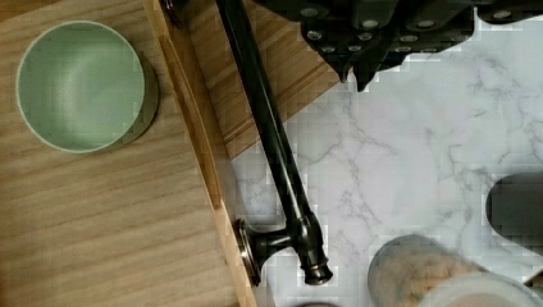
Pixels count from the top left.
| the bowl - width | 11.7 centimeters |
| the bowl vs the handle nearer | the handle |
